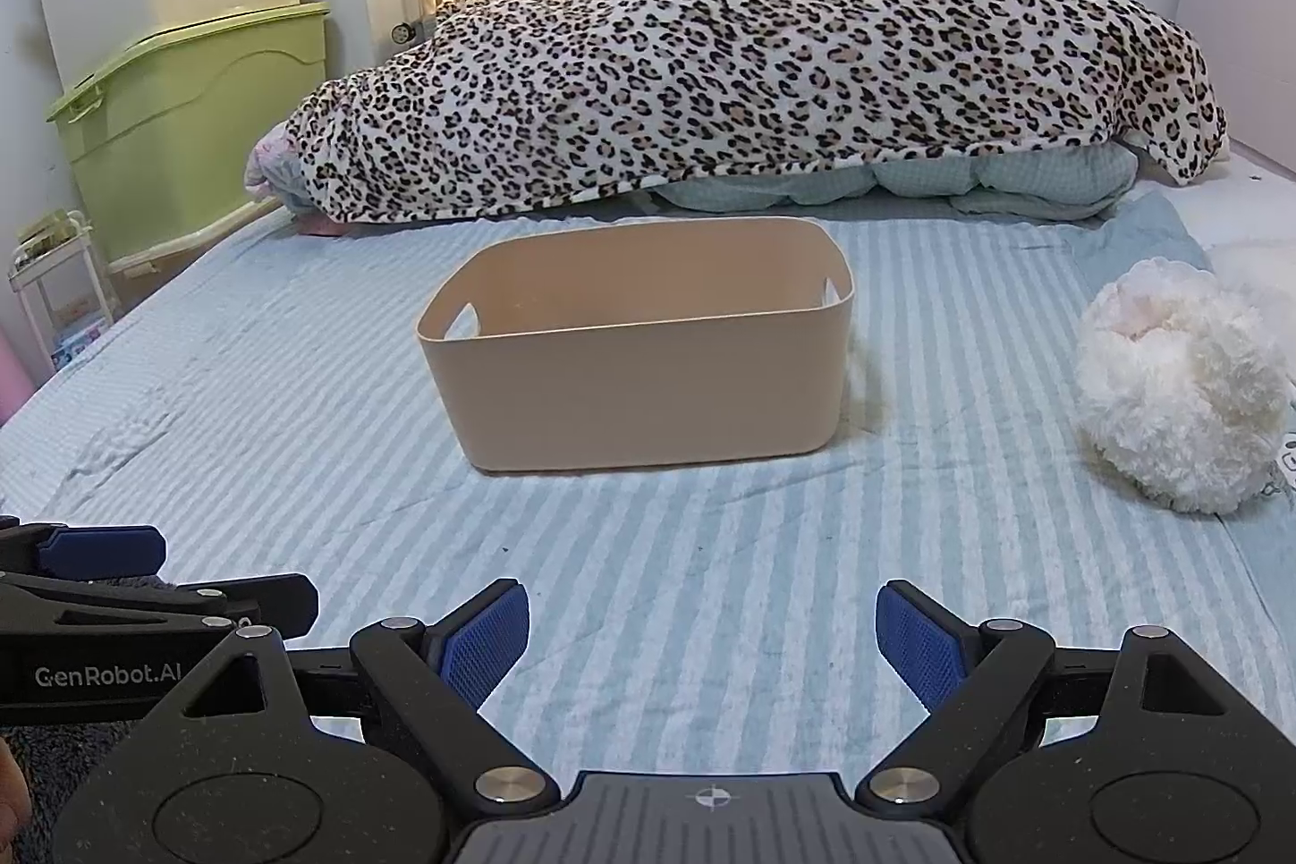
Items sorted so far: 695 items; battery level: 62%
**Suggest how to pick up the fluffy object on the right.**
Grip it gently around its middle

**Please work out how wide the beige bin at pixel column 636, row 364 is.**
Around 27.0 centimeters, I'd say.

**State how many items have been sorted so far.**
695 items

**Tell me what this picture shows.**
A gripper faces a bed with a striped sheet, holding an empty beige bin and a fluffy white object, with a leopard-print blanket at the back.

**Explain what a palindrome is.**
A palindrome is a word or phrase that reads the same forwards and backwards.

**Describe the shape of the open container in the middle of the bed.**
Rectangular with rounded corners

